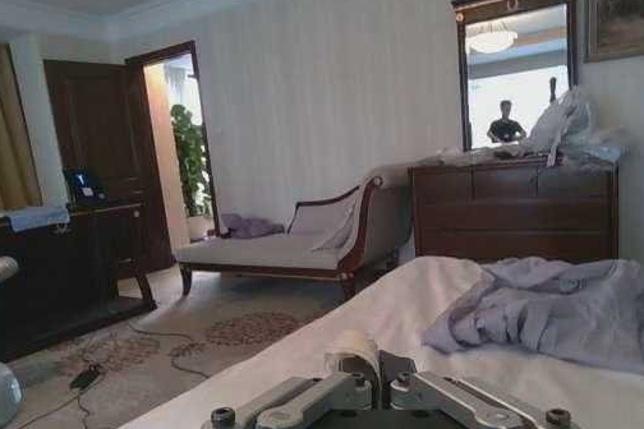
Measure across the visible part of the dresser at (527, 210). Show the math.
Physical size ≈ 113.0 cm
Opposite edges: (413, 210), (617, 210)
Size in pixels = 617 - 413 = 204 px
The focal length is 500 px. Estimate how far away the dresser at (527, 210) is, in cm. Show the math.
Distance from the camera = focal length · physical size / size in pixels = 500 · 113.0 / 204 = 277.0 cm
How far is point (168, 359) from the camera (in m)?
2.675
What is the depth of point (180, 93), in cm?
484.1
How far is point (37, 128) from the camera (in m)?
4.338
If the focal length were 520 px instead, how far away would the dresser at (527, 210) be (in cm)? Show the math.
Distance from the camera = focal length · physical size / size in pixels = 520 · 113.0 / 204 = 288.0 cm
